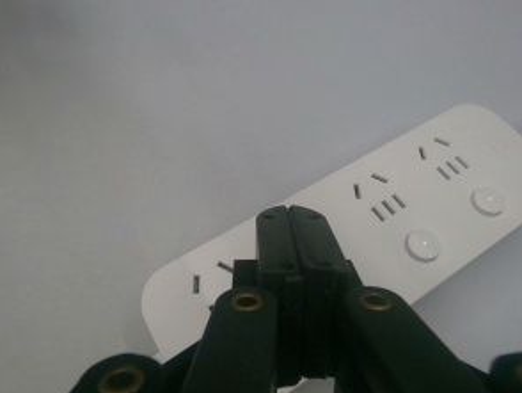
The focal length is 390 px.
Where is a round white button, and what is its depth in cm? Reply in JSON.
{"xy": [423, 244], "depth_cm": 16.6}
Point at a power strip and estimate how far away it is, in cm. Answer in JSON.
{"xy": [423, 203], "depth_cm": 17.7}
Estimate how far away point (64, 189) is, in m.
0.21
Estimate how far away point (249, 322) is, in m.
0.06
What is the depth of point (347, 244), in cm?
16.6
